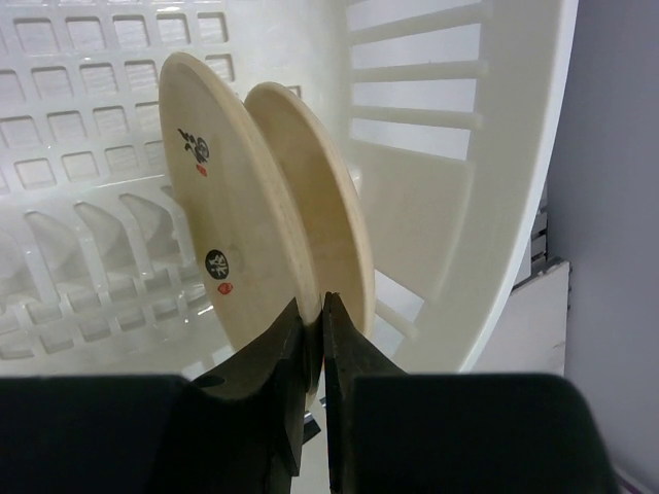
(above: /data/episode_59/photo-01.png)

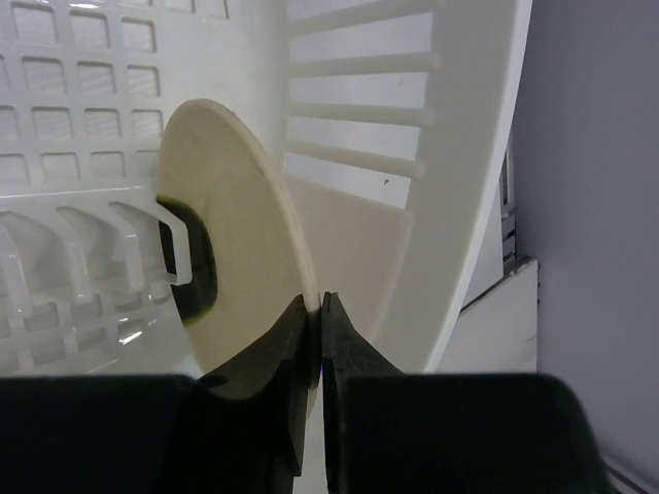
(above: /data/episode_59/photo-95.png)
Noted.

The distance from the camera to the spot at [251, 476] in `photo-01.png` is 55mm.
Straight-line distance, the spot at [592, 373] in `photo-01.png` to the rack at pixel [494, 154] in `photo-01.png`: 462mm.
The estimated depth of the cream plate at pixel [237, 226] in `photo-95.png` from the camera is 191mm.
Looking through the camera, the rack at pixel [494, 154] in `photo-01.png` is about 192mm away.
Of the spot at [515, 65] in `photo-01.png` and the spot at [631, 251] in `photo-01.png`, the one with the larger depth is the spot at [631, 251] in `photo-01.png`.
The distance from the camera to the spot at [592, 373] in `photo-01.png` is 516mm.
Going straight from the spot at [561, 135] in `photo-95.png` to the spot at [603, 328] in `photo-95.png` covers 233mm.
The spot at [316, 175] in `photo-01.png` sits 153mm from the camera.
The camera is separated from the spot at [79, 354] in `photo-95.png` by 233mm.
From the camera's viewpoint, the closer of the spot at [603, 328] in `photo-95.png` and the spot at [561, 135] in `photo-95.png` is the spot at [561, 135] in `photo-95.png`.
